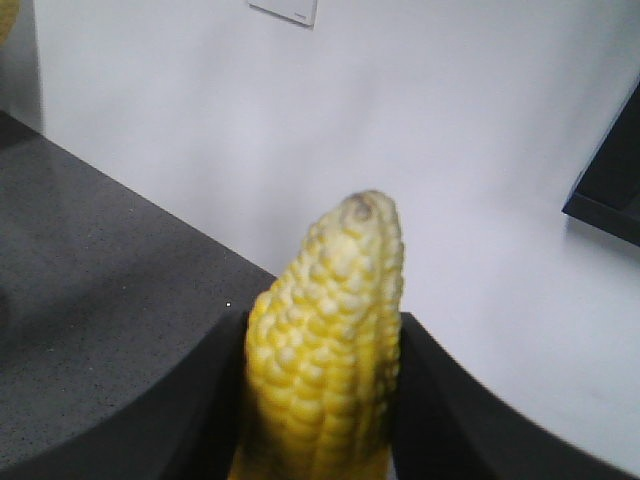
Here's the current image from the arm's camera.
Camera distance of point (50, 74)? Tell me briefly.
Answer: Along the camera's viewing axis, point (50, 74) is 83.6 cm out.
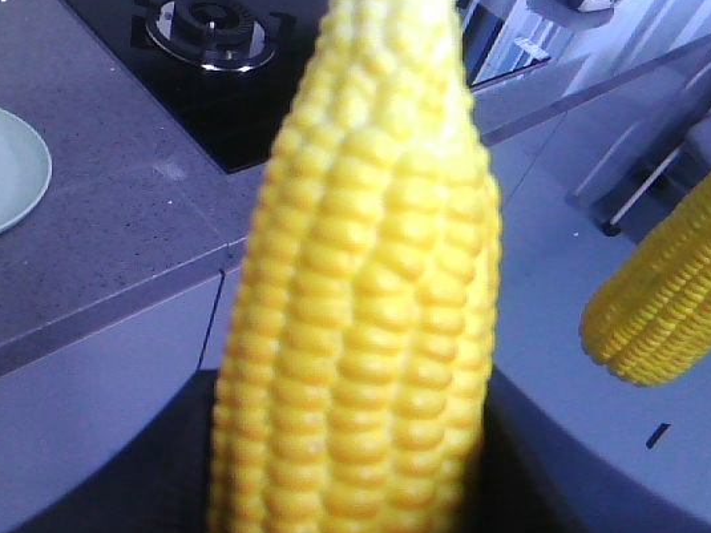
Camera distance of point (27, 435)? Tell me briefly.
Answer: Along the camera's viewing axis, point (27, 435) is 66.9 cm out.
